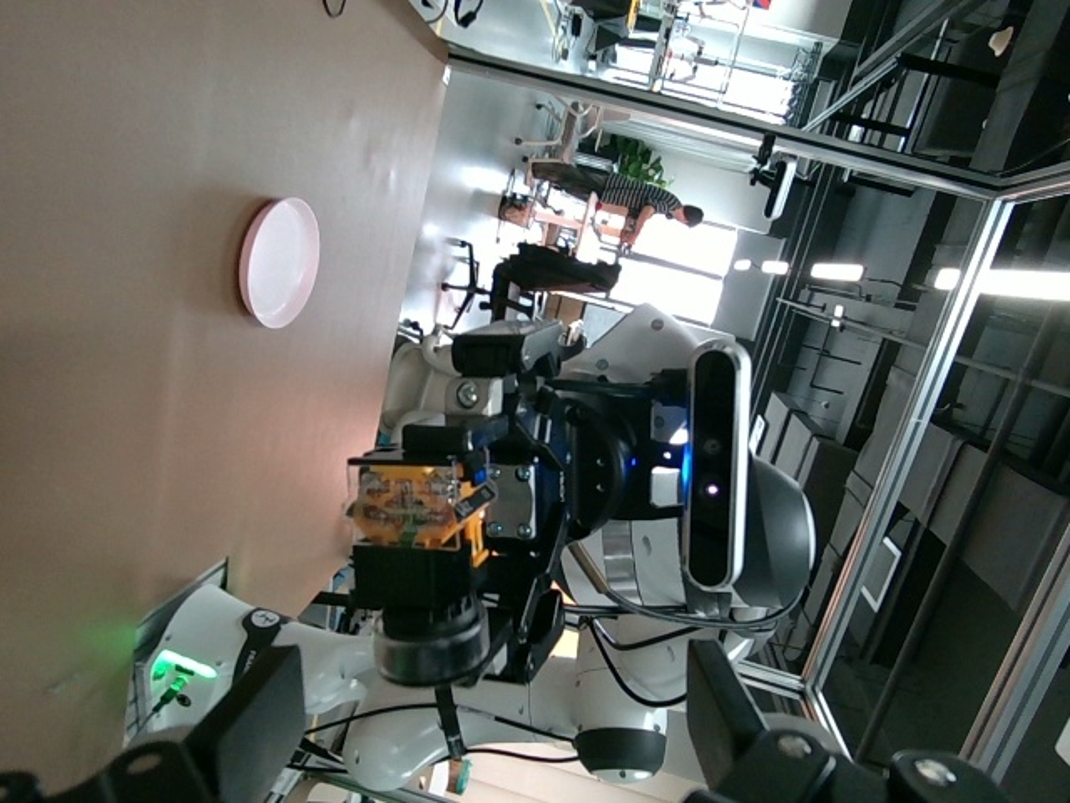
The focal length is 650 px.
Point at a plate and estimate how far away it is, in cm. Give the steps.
Location: (280, 250)
Edge pixels: (279, 199), (279, 327)
Apparent size = 327 − 199 = 128 px
Physical size ≈ 18.3 cm
Distance = focal length × physical size ÷ apparent size = 650 × 18.3 ÷ 128 = 92.9 cm
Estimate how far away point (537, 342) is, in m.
0.306
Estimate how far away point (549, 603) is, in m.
0.318
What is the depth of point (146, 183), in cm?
63.4
